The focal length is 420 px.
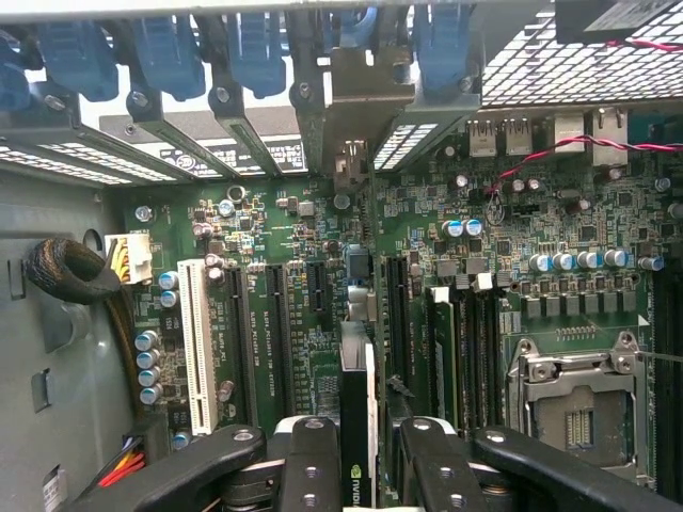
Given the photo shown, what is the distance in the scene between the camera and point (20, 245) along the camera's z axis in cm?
14.9

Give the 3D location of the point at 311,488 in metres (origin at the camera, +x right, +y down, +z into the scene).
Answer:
(-0.005, 0.041, 0.075)

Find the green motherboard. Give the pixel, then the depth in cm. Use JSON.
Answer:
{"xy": [287, 319], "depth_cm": 21.6}

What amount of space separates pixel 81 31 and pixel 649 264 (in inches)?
10.27

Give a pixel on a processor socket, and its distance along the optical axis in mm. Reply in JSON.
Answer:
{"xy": [570, 399], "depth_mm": 223}

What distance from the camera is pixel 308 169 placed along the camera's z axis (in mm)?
202

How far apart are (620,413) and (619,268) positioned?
3.11 inches

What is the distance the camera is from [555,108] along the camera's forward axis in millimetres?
184

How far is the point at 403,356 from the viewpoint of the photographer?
21.6 cm

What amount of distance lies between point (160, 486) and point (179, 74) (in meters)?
0.085

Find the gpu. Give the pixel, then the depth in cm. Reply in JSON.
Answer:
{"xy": [356, 405], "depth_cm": 12.2}

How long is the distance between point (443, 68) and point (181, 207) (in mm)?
156

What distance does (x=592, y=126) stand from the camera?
18.9 centimetres

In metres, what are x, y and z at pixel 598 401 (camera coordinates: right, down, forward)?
(0.139, 0.076, 0.224)

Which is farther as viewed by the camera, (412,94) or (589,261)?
(589,261)

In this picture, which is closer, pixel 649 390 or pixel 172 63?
pixel 172 63

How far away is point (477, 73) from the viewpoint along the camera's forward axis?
0.345 ft

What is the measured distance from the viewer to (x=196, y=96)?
10.1 centimetres

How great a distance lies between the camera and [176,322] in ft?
0.702

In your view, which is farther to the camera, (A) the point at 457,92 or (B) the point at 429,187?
(B) the point at 429,187
